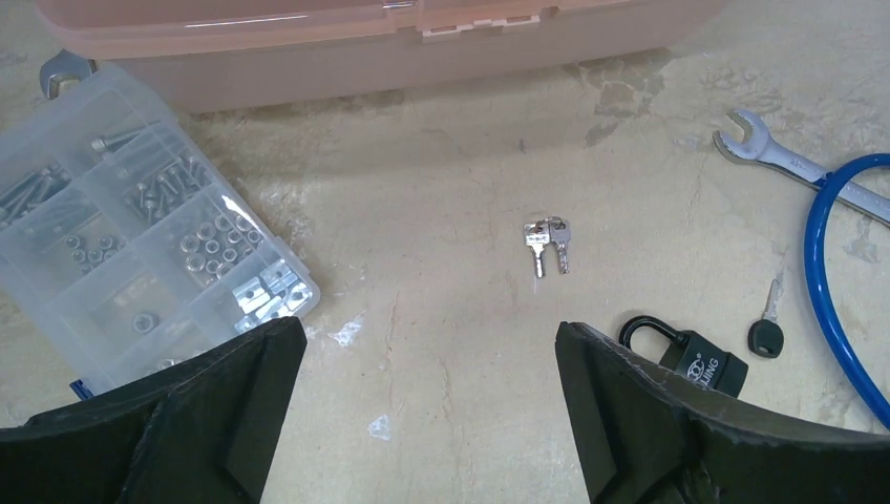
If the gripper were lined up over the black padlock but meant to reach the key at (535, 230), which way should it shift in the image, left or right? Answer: Left
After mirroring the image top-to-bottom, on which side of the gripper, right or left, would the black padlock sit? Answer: Right
